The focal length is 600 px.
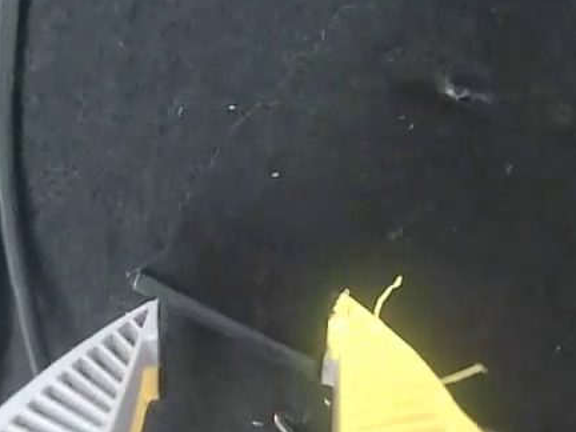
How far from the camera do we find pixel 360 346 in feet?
0.372

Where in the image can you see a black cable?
(216,319)

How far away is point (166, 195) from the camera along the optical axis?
0.135 m

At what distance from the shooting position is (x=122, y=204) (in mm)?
133

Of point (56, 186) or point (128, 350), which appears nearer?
point (128, 350)

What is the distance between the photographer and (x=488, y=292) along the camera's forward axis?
15.2 cm

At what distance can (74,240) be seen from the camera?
13.2cm

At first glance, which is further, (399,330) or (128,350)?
(399,330)

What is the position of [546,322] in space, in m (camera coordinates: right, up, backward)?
(0.063, -0.026, -0.155)

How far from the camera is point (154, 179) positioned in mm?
134

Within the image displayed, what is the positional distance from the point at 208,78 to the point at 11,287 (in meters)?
0.064

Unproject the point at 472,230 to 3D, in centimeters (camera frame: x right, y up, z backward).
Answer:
(4.3, -0.3, -14.9)

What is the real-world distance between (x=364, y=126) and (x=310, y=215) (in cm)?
2.4

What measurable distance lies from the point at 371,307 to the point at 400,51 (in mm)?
59

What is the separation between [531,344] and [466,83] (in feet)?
0.215

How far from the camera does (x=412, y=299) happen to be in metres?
0.148

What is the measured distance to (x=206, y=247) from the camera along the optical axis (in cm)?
13.7
